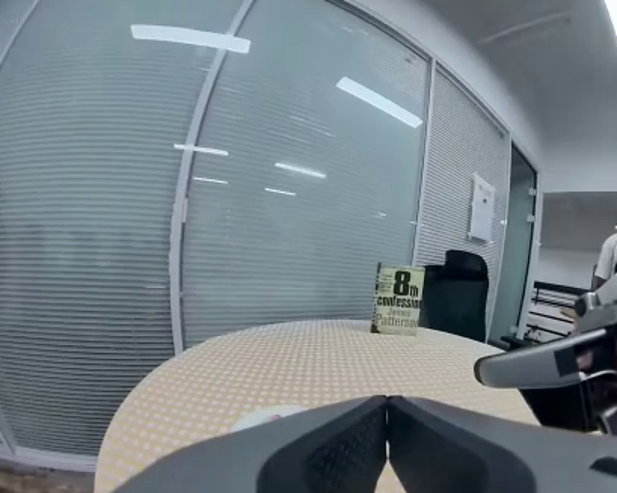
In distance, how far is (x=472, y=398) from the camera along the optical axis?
309mm

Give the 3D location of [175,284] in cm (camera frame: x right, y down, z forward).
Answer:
(-48.1, 11.9, 80.9)

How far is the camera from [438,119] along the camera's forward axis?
1.21m

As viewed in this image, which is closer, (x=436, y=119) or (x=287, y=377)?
(x=287, y=377)

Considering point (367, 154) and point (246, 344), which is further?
point (367, 154)

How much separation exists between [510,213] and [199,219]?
2610 millimetres

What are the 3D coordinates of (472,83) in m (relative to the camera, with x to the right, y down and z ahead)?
(1.148, -1.356, 1.317)

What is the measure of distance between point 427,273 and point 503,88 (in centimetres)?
208.9

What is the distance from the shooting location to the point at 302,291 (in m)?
0.97

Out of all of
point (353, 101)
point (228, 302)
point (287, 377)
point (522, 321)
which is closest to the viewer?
point (287, 377)

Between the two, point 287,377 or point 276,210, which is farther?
point 276,210

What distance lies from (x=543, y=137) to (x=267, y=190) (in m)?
3.34

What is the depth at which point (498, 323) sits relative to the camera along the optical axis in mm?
1727

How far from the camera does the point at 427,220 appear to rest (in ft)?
3.90

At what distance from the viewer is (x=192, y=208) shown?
0.84 m

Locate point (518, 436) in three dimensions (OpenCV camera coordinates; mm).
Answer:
(63, 61, 36)

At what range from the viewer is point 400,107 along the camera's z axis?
1.12 m

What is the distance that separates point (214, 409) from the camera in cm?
33.0

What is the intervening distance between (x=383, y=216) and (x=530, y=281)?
7.598 ft

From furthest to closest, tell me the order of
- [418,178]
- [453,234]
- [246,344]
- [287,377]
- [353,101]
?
[453,234], [418,178], [353,101], [246,344], [287,377]

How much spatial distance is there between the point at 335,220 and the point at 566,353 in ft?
3.15

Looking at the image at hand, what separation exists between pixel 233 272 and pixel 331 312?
17.77 inches

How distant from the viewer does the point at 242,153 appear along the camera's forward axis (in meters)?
0.89
